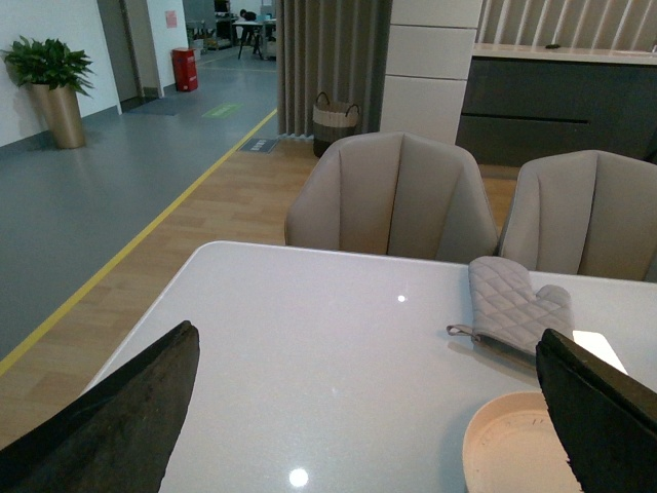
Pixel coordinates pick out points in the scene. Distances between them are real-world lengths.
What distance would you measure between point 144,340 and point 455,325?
0.452m

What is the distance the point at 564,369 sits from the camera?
0.088 meters

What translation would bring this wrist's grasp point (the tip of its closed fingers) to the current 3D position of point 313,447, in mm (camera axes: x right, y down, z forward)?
(-25, 192, 345)

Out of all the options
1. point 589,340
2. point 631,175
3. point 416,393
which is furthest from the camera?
point 631,175

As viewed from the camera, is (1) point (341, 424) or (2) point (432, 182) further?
(2) point (432, 182)

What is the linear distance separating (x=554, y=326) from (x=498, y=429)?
214 millimetres

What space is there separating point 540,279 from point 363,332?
0.377 metres

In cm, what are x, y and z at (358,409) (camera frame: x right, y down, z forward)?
(3.7, 18.9, 49.2)

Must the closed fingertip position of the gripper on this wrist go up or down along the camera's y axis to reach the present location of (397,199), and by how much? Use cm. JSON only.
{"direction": "up", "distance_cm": 13.4}

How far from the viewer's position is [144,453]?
7.6 centimetres

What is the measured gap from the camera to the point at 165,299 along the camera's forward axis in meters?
0.674

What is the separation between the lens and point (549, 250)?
85.8 centimetres

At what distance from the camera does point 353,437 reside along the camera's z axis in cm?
45.8

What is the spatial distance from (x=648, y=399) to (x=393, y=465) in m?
0.407

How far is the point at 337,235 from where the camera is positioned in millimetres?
915

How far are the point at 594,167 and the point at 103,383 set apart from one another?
3.167 ft

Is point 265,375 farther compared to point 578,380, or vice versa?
point 265,375

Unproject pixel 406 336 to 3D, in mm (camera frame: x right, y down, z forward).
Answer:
(115, 124, 605)

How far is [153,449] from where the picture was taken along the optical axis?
79 millimetres

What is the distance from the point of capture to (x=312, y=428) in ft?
1.530

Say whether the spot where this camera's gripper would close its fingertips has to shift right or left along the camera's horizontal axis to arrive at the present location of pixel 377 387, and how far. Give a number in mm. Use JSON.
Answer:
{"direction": "right", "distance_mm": 54}

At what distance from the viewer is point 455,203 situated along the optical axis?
2.771 feet

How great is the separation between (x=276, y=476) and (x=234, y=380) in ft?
0.469

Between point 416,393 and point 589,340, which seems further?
point 589,340

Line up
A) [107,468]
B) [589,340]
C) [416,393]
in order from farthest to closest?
[589,340]
[416,393]
[107,468]

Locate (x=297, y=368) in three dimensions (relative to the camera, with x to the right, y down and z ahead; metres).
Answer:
(-0.041, 0.155, 0.548)

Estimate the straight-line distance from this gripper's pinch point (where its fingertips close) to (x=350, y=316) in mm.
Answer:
550
